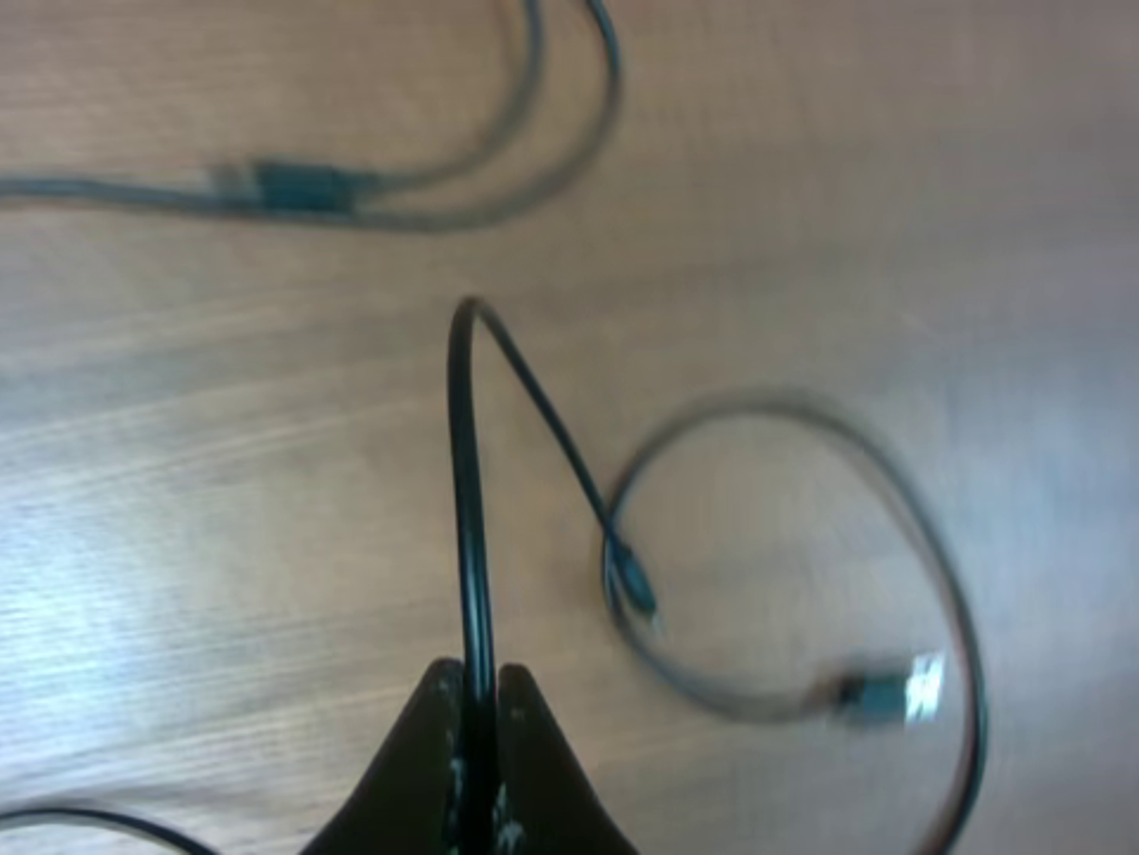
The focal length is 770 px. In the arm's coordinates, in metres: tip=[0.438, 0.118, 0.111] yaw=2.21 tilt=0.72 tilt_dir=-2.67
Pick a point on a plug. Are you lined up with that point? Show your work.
Plug: pixel (888, 697)
Where the gripper would land if lowered straight down: (419, 659)
Gap right in the picture ≈ 0.147 m
Gap up in the picture ≈ -0.012 m
Picture right, in the arm's axes = (cos(yaw), sin(yaw)) = (cos(2.21), sin(2.21)) = (-0.597, 0.803)
Picture up, in the arm's axes = (-sin(yaw), cos(yaw)) = (-0.803, -0.597)
Move = gap right × picture right + gap up × picture up = 0.147 × (-0.597, 0.803) + (-0.012) × (-0.803, -0.597) = (-0.078, 0.125) m
Goal = tip + move = (0.438, 0.118) + (-0.078, 0.125) = (0.360, 0.243) m
Length of the move = √((-0.078)² + 0.125²) = 0.147 m
Lined up (within 0.02 m)? 0.147 ≥ 0.02, so no
